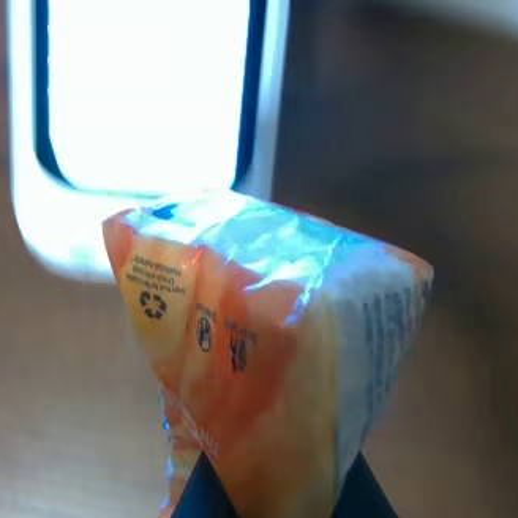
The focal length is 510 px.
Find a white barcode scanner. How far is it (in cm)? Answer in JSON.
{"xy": [147, 76], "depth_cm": 17.2}
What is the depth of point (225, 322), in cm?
6.7
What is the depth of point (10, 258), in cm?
23.5
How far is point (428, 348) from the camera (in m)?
0.258
